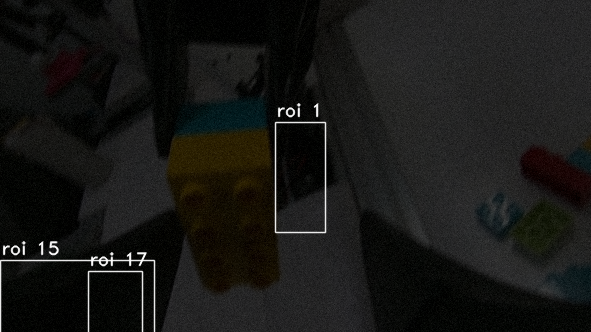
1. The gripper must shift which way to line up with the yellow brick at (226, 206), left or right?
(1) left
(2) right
(1)
